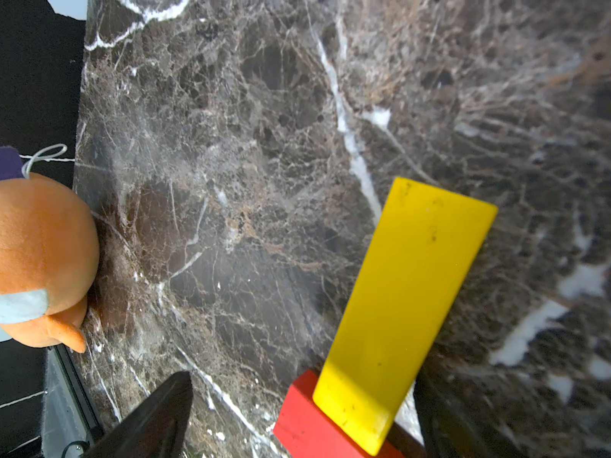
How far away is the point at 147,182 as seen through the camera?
0.207 m

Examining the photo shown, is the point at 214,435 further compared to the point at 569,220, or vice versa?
the point at 214,435

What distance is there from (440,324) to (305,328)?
6.4 centimetres

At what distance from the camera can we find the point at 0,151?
0.210 m

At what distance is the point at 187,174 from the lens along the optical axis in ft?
0.579

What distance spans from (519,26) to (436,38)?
0.023m

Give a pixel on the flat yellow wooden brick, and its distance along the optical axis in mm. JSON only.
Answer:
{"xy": [409, 301], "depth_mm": 84}

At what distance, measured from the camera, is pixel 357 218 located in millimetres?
109

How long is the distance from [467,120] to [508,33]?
2.5cm

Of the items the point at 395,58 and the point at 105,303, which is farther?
the point at 105,303

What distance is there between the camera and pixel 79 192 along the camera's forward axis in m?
0.299

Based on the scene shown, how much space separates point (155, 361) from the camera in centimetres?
21.0

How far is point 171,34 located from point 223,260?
0.504 ft

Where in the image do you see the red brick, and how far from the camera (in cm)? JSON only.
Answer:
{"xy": [302, 428], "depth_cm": 10.9}

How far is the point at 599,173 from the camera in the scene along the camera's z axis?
2.80 inches

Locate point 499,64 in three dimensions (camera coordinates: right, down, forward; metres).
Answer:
(0.060, -0.048, 0.083)

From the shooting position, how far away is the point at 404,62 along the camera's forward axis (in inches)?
3.85

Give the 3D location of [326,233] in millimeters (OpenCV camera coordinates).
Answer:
(10, 2, 118)

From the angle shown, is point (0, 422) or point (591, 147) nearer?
point (591, 147)
